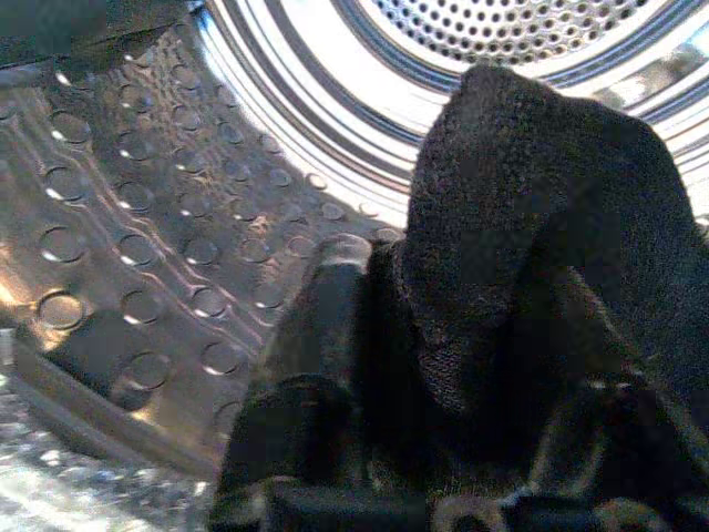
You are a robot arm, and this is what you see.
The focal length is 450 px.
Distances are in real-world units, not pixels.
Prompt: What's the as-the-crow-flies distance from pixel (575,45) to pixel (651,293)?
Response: Just about 42.4cm.

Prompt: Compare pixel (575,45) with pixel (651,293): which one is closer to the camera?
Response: Pixel (651,293), by the look of it.

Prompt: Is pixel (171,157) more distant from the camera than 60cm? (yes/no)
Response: No

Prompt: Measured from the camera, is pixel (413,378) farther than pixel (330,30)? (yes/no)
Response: No

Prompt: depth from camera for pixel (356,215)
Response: 44.2cm from the camera.

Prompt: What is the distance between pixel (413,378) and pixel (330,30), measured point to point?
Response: The distance is about 45.7cm.

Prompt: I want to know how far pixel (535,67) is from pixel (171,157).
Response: I get 35.4cm.

